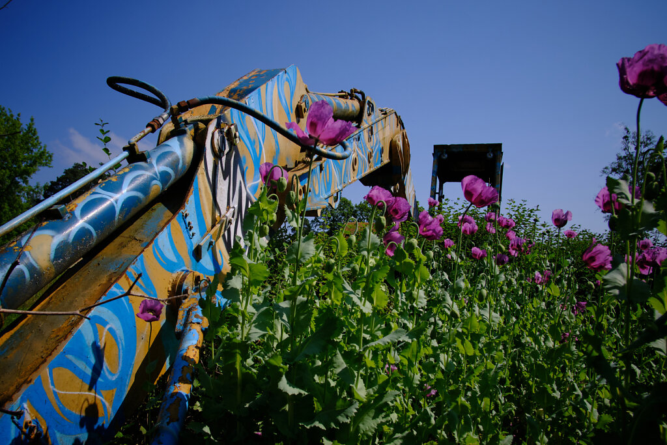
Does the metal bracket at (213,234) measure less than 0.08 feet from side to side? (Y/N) N
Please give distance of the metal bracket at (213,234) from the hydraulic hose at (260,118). 1.6 feet
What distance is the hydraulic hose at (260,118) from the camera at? 5.4 feet
